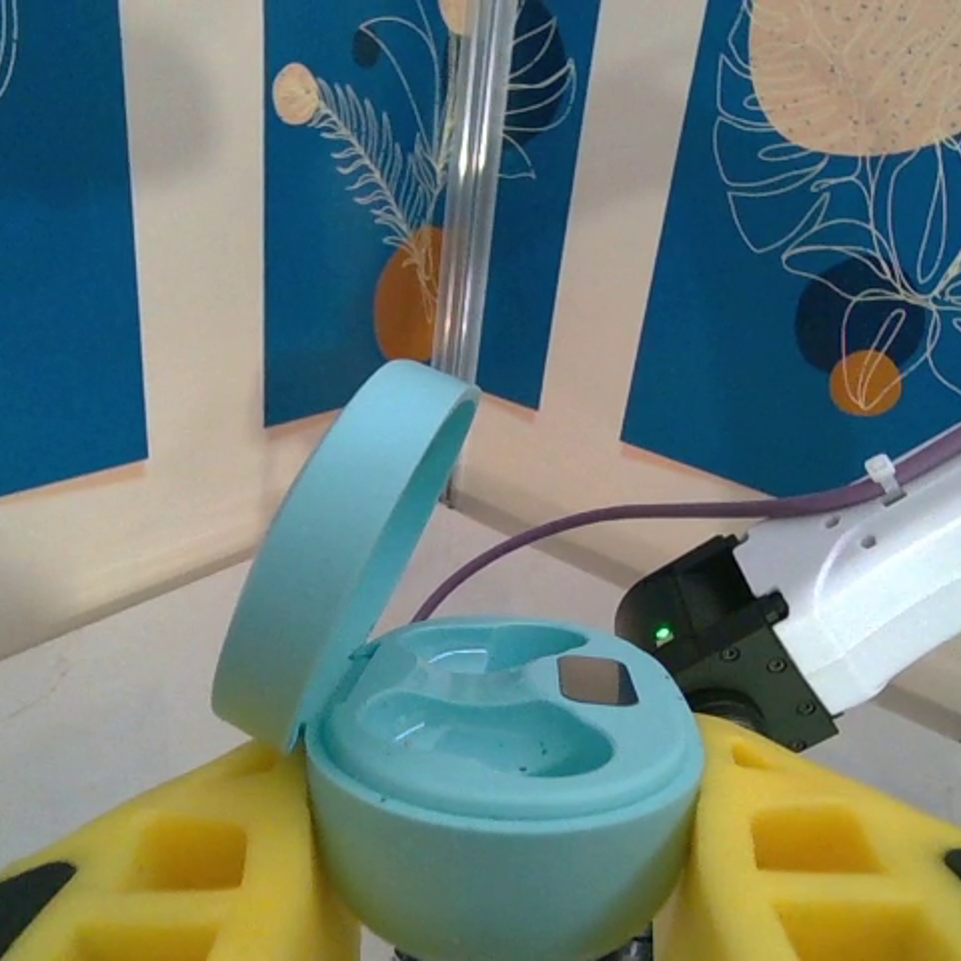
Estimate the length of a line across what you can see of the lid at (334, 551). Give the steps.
Actual span: about 4.1 cm
Edge pixels: (245, 731), (428, 366)
Span in pixels = sqrt((428 - 245)^2 + (731 - 366)^2) = 408 px
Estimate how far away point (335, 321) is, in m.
0.816
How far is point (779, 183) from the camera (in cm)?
71.0
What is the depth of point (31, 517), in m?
0.624
